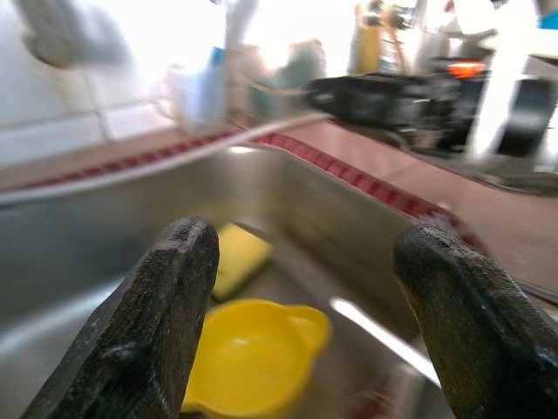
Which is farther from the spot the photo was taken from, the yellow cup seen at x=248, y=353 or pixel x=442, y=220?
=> yellow cup seen at x=248, y=353
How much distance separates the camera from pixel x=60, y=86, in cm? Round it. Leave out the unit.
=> 37
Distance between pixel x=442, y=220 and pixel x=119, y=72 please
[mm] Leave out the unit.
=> 372
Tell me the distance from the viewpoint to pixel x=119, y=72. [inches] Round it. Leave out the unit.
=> 16
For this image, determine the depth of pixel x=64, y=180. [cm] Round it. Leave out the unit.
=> 34
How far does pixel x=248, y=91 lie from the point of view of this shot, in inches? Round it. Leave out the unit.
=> 16
